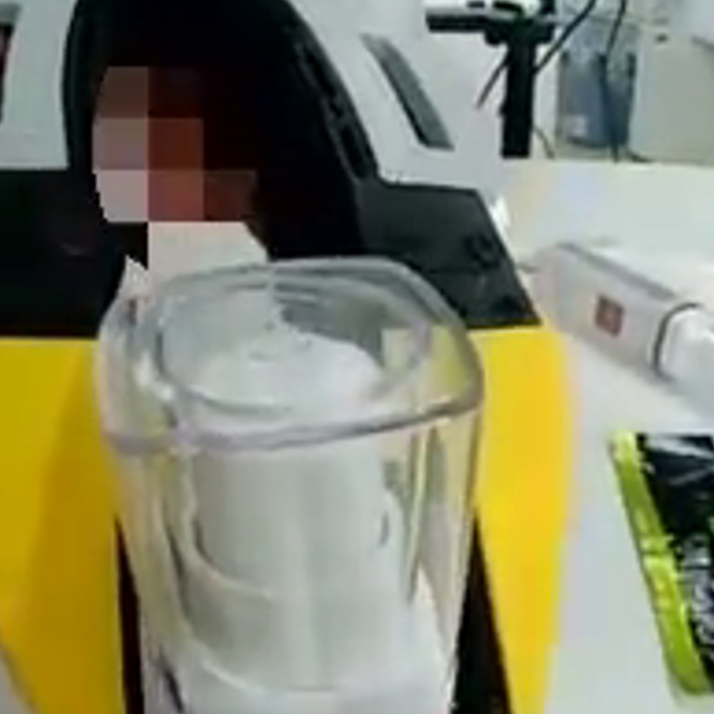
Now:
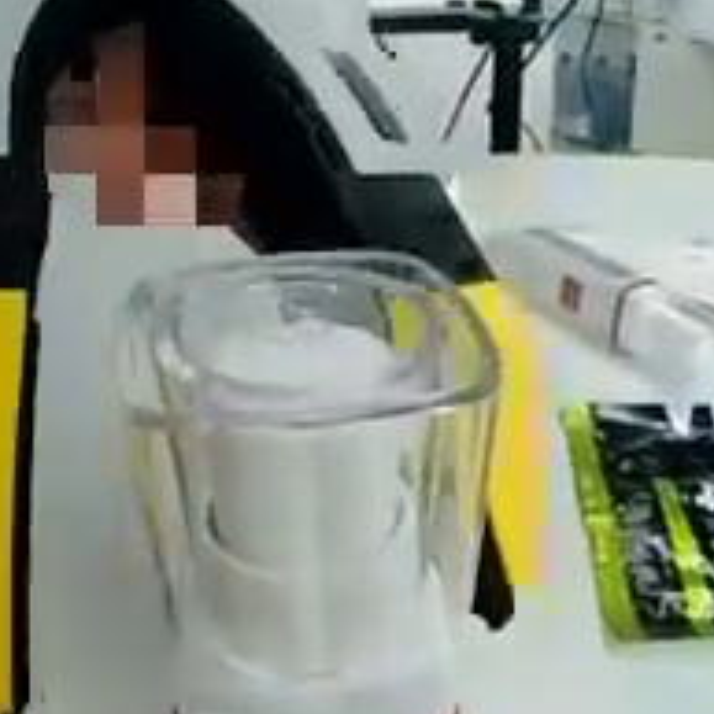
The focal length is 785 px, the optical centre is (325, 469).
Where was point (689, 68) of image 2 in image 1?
[691, 69]
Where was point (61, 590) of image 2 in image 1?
hidden
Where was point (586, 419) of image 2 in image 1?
[634, 452]
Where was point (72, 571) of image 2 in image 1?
hidden
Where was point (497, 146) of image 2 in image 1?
[508, 149]
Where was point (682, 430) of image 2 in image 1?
out of view
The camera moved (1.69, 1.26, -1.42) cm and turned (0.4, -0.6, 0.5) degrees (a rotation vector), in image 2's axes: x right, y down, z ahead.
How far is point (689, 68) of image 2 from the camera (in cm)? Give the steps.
Same point in image 1: (691, 69)
Lens distortion: too large to triangulate
Estimated depth ≈ 297.9 cm
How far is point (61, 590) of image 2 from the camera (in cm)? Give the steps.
Same point in image 1: hidden, so can't triangulate
Estimated depth ≈ 21.1 cm
